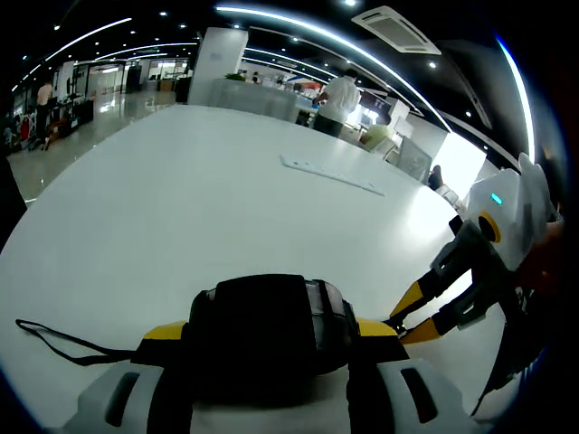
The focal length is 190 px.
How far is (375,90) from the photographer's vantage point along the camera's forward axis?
3995 millimetres

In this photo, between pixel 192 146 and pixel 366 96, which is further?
pixel 366 96

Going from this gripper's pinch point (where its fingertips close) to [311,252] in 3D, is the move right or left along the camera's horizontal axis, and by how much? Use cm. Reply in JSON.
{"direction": "right", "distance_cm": 3.1}

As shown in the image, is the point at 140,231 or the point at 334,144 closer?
the point at 140,231

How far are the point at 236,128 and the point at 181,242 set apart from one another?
41.2 cm

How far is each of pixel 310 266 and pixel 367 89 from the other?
6.21 metres

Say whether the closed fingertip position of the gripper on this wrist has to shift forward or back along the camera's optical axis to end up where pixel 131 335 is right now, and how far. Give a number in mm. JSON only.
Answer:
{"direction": "back", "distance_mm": 23}

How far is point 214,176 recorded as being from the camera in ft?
0.87

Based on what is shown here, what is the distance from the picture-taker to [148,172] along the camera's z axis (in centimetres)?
23.4

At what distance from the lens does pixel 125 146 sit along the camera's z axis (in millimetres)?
278

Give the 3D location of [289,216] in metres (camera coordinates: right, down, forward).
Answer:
(0.012, -0.014, 0.242)

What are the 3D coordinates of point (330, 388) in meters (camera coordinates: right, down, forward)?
(0.040, 0.125, 0.106)

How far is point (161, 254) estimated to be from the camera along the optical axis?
153 mm

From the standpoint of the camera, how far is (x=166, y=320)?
11.4 cm

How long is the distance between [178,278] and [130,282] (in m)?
0.05

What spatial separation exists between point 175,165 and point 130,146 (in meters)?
0.15

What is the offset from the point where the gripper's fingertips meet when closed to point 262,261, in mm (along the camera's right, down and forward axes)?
(-20, -26, 65)

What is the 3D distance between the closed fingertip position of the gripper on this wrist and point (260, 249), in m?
0.09

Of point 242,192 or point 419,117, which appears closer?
point 242,192

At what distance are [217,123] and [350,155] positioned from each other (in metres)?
0.44

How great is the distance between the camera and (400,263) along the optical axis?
23.7 cm

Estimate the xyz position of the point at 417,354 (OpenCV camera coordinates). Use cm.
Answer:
(15.1, 14.0, 13.3)

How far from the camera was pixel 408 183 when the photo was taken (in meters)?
0.62

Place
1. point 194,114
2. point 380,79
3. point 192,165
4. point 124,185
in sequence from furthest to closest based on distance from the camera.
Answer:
point 380,79
point 194,114
point 192,165
point 124,185

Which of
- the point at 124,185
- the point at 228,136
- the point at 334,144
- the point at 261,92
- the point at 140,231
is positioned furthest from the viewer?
the point at 261,92

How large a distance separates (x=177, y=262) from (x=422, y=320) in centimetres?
28.9

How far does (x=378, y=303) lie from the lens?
17.8cm
